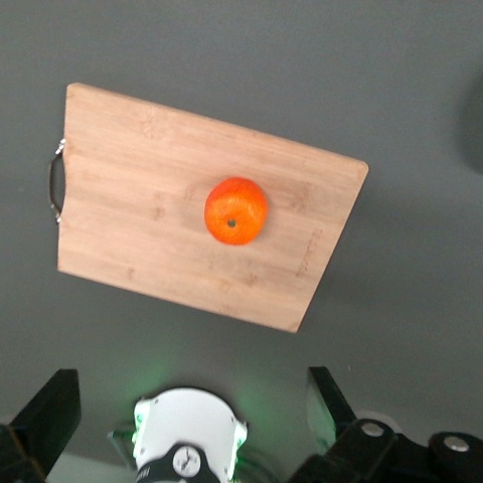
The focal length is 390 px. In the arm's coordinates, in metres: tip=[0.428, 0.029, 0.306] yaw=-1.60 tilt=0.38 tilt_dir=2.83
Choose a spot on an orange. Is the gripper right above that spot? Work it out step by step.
Orange: pixel (236, 211)
Going straight down, the gripper lands at: (236, 197)
Gap right in the picture ≈ 0.001 m
Gap up in the picture ≈ -0.014 m
Picture right, in the arm's axes = (cos(yaw), sin(yaw)) = (cos(-1.60), sin(-1.60)) = (-0.029, -1.000)
Picture up, in the arm's axes = (-sin(yaw), cos(yaw)) = (1.000, -0.029)
Move = gap right · picture right + gap up · picture up = 0.001 · (-0.029, -1.000) + (-0.014) · (1.000, -0.029) = (-0.014, -0.001) m
Goal = tip + move = (0.428, 0.029) + (-0.014, -0.001) = (0.414, 0.028) m
Distance to move = √((-0.014)² + (-0.001)²) = 0.014 m
Lined up (within 0.02 m)? 0.014 < 0.02, so yes
